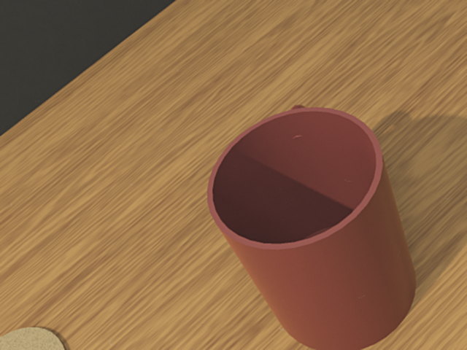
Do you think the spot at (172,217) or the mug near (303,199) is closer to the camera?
mug near (303,199)

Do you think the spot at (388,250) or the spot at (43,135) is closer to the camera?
spot at (388,250)

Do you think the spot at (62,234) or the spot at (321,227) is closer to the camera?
spot at (321,227)

